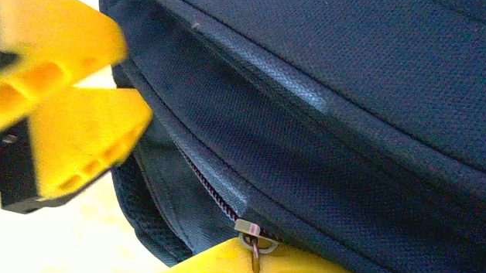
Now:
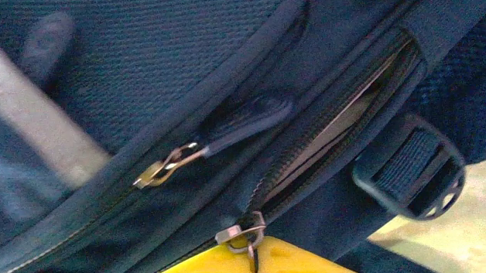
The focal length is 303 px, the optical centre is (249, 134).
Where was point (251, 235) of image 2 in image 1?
on the gripper
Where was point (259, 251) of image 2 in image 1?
on the gripper
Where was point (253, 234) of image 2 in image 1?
on the gripper
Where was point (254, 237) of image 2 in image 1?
on the gripper
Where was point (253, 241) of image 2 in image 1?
on the gripper
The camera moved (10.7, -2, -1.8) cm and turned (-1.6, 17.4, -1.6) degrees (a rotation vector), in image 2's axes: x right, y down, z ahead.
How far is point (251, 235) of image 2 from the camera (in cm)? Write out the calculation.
Match in image 1: it moves with the camera, so can't triangulate
Estimated depth ≈ 8.6 cm
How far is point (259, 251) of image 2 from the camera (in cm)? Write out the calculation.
Match in image 1: it moves with the camera, so can't triangulate
Estimated depth ≈ 7.9 cm
